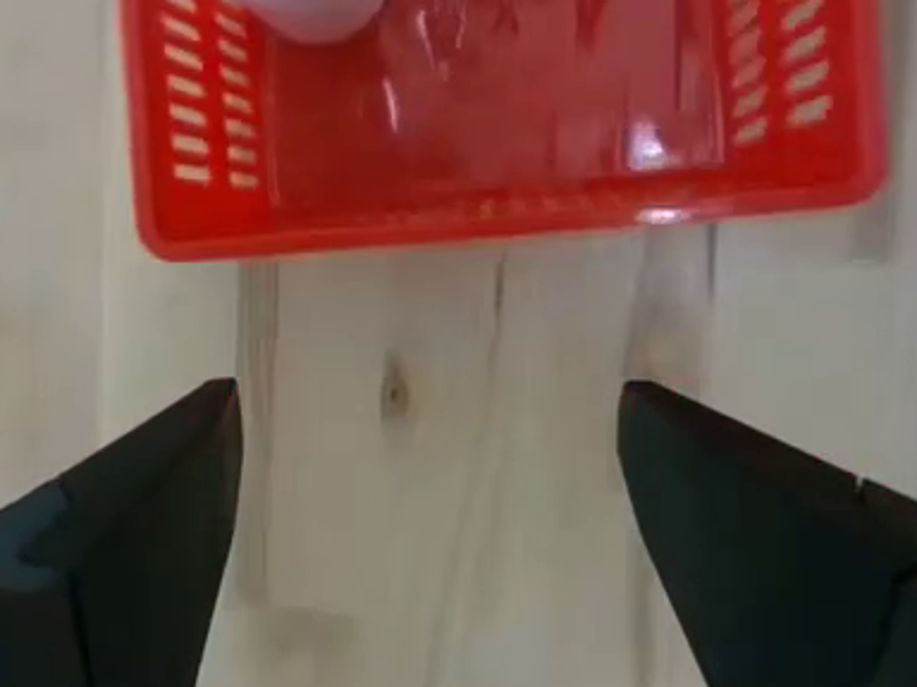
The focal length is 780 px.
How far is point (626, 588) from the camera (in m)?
0.215
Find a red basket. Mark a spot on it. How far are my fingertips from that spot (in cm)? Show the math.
Where the fingertips would meet: at (435, 414), depth ≈ 11.0 cm
Red basket: at (607, 70), depth ≈ 20.8 cm
Ahead = object depth − fingertip depth = 20.8 − 11.0 = 9.8 cm
Right of the fingertips ≈ 5.6 cm
Down from the fingertips ≈ -7.5 cm
Distance = √(ahead² + right² + down²) = √(9.8² + 5.6² + (-7.5)²) = 13.6 cm
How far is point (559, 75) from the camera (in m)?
0.211
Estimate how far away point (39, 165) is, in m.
0.241
